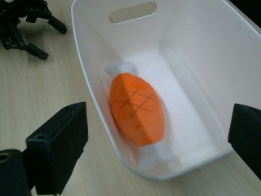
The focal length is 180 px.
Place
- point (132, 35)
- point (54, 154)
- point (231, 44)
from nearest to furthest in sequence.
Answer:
point (54, 154)
point (231, 44)
point (132, 35)

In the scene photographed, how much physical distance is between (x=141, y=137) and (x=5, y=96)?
0.276m

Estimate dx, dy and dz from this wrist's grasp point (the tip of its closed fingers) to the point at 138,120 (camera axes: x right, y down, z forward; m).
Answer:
(-0.004, 0.027, 0.151)

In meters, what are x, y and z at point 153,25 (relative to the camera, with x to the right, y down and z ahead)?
(0.044, -0.139, 0.334)

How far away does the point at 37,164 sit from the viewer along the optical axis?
0.208 feet

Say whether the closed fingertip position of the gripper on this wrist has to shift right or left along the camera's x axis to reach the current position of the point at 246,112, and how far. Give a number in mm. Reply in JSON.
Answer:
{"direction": "right", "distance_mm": 39}

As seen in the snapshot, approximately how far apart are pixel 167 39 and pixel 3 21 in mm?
314

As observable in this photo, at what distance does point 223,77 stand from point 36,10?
387mm

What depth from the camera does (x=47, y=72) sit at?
37.2 centimetres

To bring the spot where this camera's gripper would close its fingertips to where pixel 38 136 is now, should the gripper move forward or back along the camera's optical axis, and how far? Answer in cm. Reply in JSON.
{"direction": "back", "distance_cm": 4.8}

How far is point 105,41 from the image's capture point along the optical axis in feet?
1.058

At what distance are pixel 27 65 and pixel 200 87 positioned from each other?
35.6cm

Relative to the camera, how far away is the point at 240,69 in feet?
0.799

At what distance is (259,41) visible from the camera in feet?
0.669

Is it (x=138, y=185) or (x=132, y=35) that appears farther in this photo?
(x=132, y=35)

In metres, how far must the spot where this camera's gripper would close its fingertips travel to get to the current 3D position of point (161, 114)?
0.169

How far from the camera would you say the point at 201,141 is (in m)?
0.281

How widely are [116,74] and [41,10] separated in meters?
0.219

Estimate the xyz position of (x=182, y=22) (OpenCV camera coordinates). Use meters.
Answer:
(0.097, -0.141, 0.325)

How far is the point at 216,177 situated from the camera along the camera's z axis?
25.7cm

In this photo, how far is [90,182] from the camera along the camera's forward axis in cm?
26.6

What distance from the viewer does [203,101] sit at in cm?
31.2

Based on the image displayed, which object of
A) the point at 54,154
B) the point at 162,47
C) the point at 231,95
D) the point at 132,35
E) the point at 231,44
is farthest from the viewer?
the point at 162,47

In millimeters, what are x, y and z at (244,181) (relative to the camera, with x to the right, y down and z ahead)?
(170, 124, 251)

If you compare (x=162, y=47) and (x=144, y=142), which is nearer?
(x=144, y=142)

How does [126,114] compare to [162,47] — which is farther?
[162,47]

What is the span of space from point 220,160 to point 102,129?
7.75 inches
